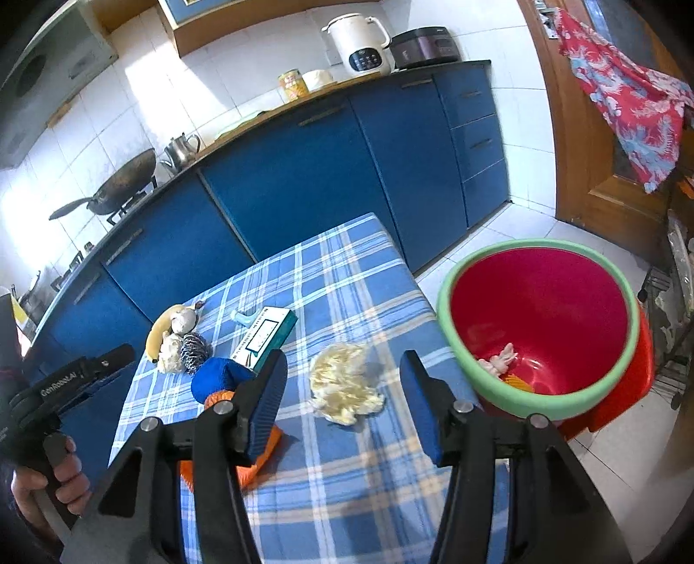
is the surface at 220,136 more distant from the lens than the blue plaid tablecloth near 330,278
yes

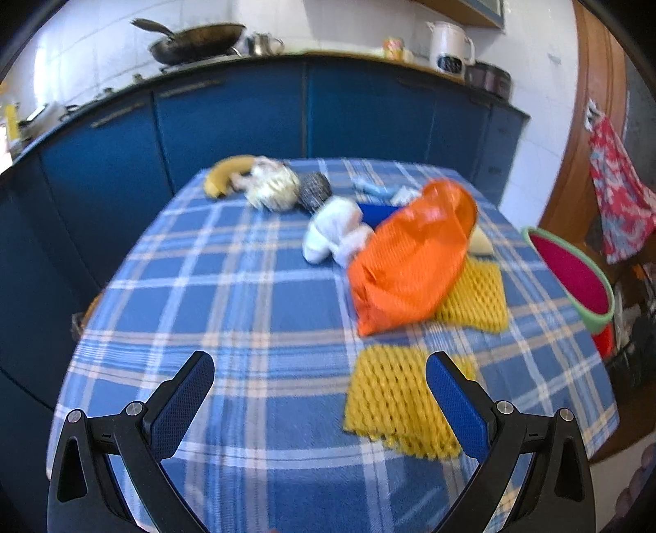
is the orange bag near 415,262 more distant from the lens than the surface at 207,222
no

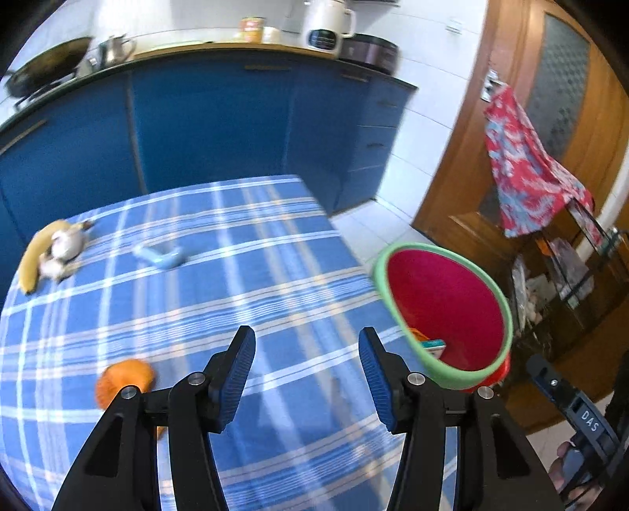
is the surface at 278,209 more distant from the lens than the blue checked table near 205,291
yes

